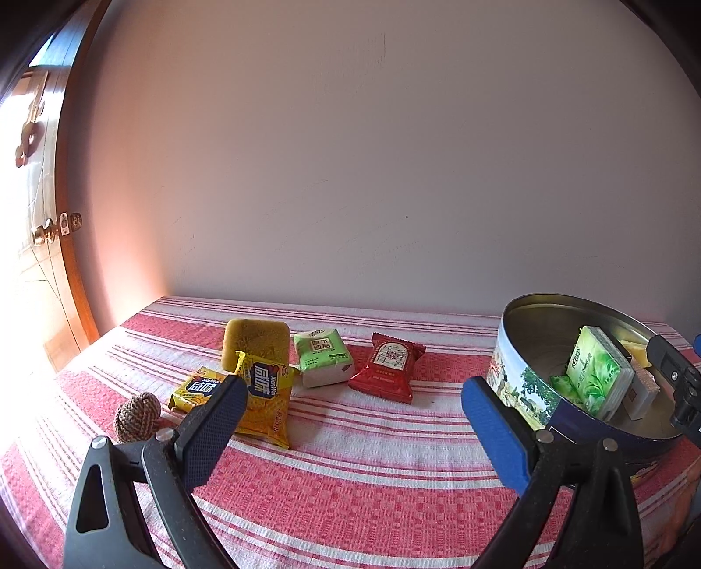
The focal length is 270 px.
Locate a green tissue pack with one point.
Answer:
[323,357]

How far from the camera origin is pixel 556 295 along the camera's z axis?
276 millimetres

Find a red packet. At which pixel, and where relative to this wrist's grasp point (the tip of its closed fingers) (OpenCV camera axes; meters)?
(389, 367), offset (0.033, 0.024, 0.103)

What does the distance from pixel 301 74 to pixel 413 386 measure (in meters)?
0.427

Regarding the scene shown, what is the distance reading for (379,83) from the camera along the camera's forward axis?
10.72 inches

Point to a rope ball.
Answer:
[137,416]

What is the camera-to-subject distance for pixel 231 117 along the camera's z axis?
318mm

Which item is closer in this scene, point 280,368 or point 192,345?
point 280,368

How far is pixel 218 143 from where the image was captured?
0.339 m

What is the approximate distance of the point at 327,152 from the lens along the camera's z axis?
0.326 meters

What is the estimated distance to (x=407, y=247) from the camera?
0.362 metres

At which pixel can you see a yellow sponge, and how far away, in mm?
(256,339), 239 mm

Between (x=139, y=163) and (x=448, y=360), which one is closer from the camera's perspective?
(x=448, y=360)

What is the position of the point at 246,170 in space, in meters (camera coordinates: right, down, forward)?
(-0.160, -0.198, 0.353)

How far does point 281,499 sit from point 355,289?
308mm

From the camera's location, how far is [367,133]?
0.307m

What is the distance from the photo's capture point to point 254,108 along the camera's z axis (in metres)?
0.309

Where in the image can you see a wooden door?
(48,245)

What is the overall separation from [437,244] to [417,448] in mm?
267

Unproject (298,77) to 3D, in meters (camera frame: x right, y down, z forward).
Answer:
(-0.077, -0.320, 0.281)

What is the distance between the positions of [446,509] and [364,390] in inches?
4.99

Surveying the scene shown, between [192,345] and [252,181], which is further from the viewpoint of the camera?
[252,181]
